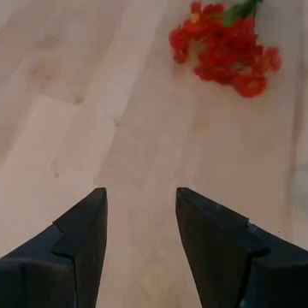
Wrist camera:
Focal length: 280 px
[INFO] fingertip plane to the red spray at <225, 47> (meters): 0.273
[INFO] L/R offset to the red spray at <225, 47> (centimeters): right by 12.5
